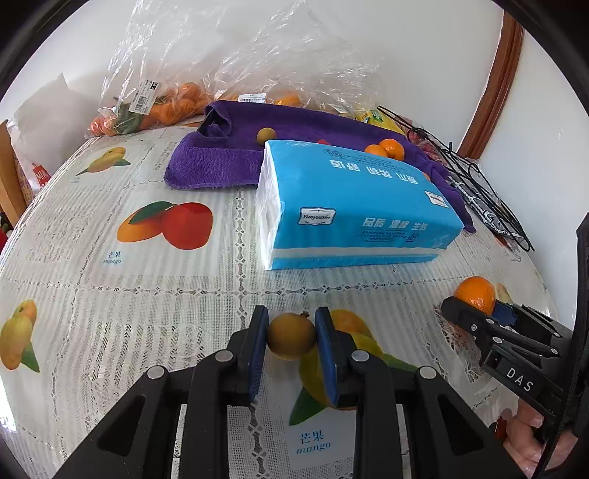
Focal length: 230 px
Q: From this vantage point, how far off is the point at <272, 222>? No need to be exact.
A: 5 in
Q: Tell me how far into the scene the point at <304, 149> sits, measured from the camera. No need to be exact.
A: 6 in
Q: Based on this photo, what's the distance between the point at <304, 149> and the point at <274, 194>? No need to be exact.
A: 2 in
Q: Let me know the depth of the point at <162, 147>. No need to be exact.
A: 9 in
